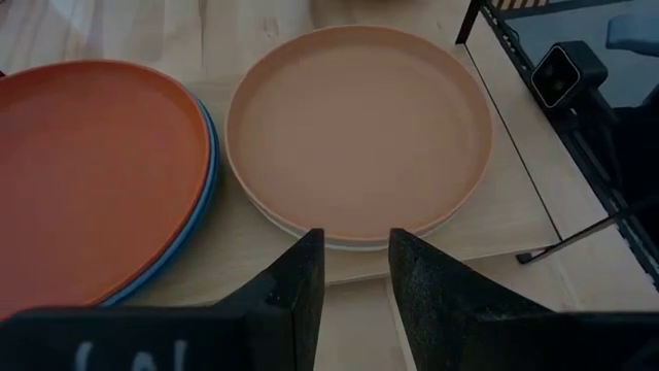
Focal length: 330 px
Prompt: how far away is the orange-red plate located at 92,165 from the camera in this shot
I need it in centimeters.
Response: 23.1

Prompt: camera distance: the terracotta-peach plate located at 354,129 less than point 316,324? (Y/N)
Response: N

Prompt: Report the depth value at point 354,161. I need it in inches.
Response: 10.3

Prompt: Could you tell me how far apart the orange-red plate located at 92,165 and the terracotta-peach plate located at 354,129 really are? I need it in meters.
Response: 0.194

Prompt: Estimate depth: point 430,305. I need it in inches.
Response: 2.9

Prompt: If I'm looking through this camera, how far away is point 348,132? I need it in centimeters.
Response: 27.5

